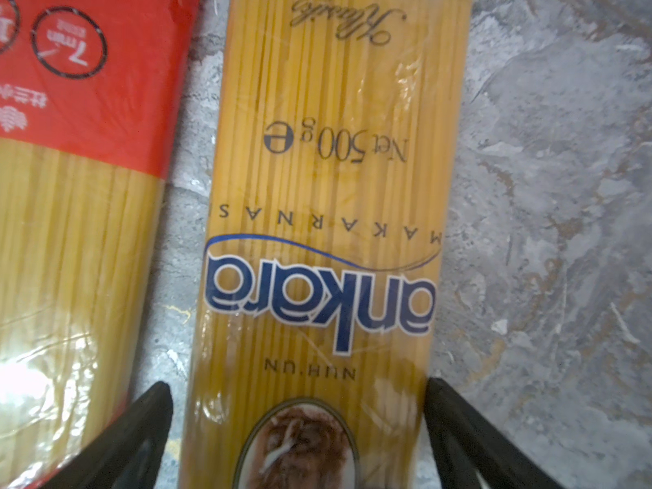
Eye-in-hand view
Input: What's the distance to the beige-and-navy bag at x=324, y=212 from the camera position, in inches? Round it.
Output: 3 in
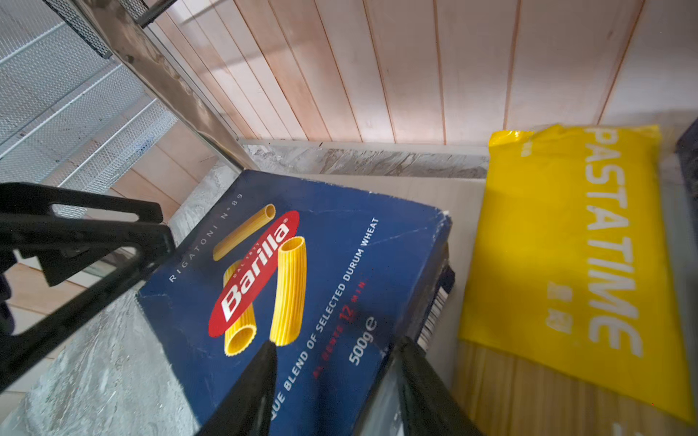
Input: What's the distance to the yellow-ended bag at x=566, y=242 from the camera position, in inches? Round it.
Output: 5 in
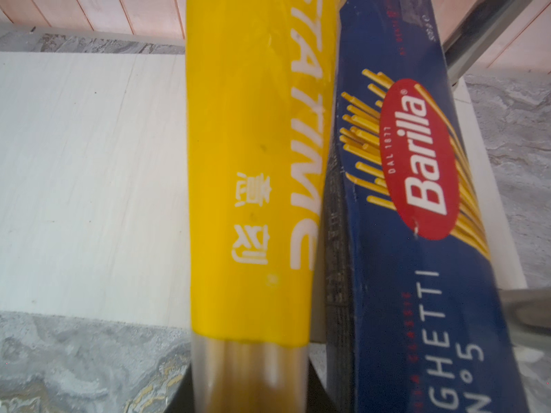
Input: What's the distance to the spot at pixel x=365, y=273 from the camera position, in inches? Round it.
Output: 4 in
